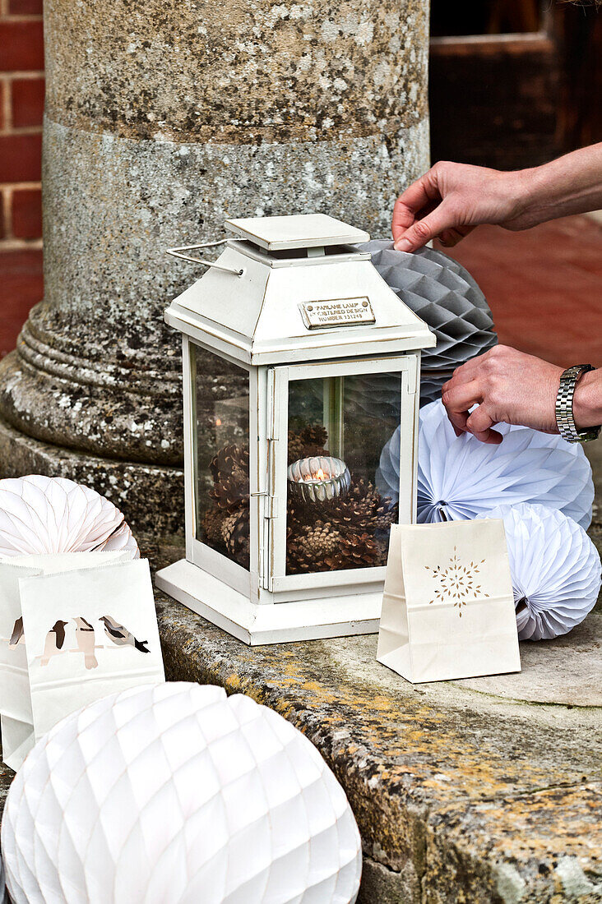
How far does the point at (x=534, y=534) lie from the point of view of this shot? 1550 mm
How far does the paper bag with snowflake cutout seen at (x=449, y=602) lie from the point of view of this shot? 1488 mm
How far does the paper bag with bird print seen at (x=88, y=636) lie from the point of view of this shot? 1472 mm
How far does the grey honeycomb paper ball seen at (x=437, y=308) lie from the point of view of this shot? 1681 mm
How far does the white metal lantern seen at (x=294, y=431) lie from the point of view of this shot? 1514 mm
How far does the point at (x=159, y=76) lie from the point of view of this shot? 1738 mm
